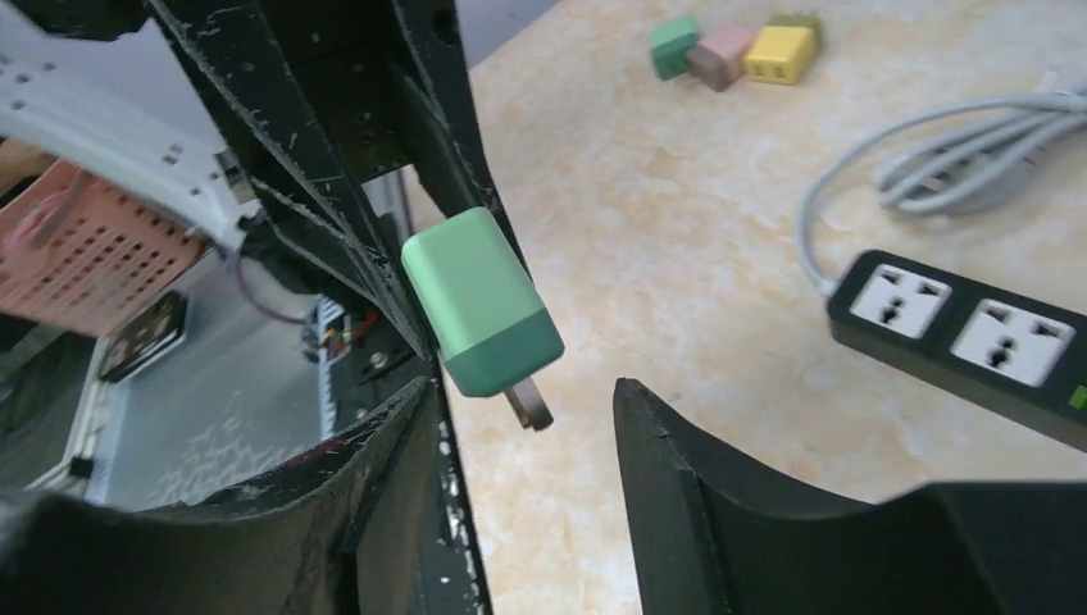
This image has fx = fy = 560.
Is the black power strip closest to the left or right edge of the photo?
Right

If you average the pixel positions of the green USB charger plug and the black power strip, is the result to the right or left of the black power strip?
Left

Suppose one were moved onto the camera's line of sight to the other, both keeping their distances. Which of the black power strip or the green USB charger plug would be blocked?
The black power strip

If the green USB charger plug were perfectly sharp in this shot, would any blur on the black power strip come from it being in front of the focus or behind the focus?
Behind the focus

